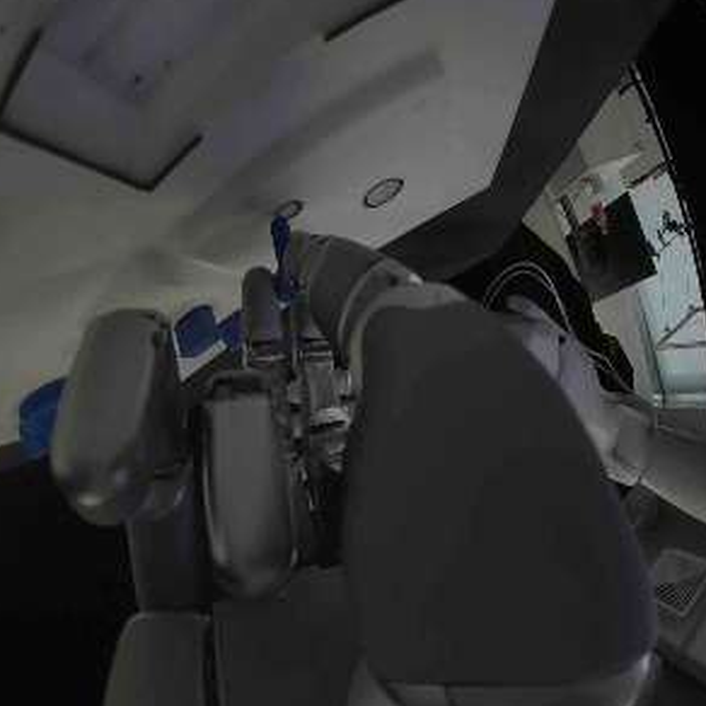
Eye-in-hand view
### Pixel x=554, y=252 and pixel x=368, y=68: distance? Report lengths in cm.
The direct distance between pixel x=554, y=252 and pixel x=368, y=68 works out to 145.1 cm.

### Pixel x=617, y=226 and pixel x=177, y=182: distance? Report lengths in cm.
The direct distance between pixel x=617, y=226 and pixel x=177, y=182 works out to 176.2 cm.

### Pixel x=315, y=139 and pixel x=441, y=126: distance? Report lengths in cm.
The direct distance between pixel x=315, y=139 and pixel x=441, y=126 works out to 5.8 cm.

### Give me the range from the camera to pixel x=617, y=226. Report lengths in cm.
From the viewpoint of this photo, pixel x=617, y=226 is 118.8 cm away.

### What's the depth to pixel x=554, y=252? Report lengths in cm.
Pixel x=554, y=252 lies at roughly 121.7 cm from the camera.

